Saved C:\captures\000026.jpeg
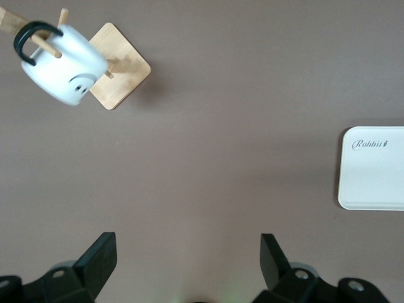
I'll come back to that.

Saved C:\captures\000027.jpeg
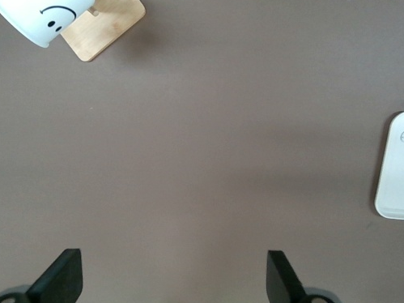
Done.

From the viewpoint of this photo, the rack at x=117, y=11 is 58.6 cm away.
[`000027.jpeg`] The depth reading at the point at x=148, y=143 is 64.5 cm.
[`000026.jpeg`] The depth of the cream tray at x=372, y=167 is 63.3 cm.
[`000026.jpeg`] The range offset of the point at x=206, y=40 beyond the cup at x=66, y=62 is 26.1 cm.
